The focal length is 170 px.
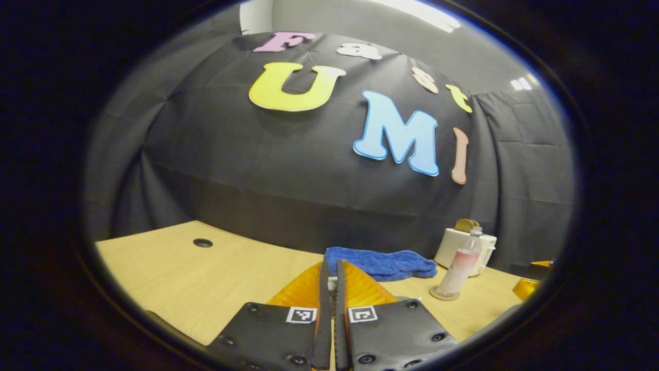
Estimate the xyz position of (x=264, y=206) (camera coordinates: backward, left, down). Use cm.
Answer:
(-48.5, 20.4, 6.0)

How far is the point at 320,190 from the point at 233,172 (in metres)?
0.29

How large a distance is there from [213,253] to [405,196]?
638 millimetres

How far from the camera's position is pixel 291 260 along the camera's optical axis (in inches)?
16.20

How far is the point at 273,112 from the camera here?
18.91 inches

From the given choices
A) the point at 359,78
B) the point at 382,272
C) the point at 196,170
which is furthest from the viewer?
the point at 359,78

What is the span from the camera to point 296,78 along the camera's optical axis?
0.50 metres

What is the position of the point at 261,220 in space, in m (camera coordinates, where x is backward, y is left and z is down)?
(-0.488, 0.218, 0.113)

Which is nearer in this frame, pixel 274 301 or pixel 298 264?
pixel 274 301

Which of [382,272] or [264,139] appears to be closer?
[382,272]

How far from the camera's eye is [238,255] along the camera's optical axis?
1.132ft

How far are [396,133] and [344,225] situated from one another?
42.9 cm

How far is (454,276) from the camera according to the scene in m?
0.24

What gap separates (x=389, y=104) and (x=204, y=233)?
865 millimetres

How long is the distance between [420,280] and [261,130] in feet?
2.40

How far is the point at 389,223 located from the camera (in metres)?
0.55

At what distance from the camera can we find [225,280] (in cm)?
22.0

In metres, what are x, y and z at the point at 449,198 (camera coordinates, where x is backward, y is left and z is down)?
(-0.593, -0.535, 0.044)

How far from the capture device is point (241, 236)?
480 millimetres

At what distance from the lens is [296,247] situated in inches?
20.05

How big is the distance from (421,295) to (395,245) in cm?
28.9

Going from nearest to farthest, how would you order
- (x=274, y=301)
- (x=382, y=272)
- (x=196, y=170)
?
(x=274, y=301) → (x=382, y=272) → (x=196, y=170)

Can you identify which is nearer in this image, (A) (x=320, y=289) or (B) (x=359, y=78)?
(A) (x=320, y=289)
